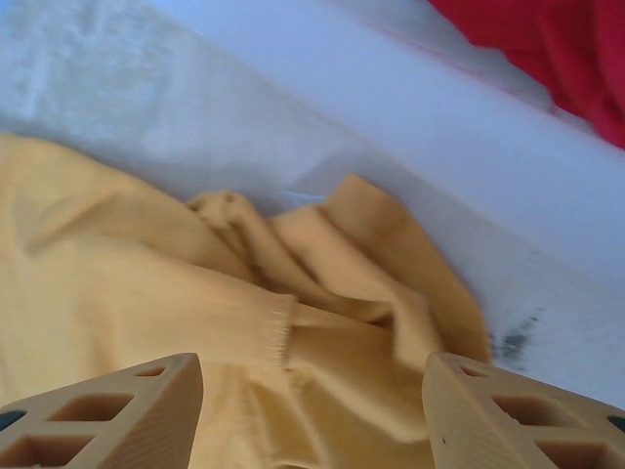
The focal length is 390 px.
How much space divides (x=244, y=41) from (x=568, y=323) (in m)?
0.176

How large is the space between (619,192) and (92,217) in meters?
0.224

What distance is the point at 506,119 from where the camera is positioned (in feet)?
0.438

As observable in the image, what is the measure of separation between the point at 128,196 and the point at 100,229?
0.021m

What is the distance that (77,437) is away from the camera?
0.060 m

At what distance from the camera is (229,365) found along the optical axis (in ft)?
0.608

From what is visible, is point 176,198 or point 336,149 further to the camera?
point 176,198

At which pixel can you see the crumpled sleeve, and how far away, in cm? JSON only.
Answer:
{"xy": [343, 283], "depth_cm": 14.2}

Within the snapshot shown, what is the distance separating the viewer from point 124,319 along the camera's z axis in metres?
0.173

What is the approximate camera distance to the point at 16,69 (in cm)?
24.5

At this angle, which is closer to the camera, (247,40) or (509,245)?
(509,245)

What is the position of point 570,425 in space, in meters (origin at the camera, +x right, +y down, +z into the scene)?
(0.043, 0.032, 0.063)

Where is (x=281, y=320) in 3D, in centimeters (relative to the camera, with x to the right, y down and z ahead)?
(-1.0, 3.1, 13.5)

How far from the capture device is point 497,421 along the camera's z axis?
6.2 cm

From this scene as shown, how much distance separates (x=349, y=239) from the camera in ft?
0.486

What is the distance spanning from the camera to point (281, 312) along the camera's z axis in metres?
0.136

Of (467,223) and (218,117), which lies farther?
(218,117)

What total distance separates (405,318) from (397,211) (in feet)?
0.138
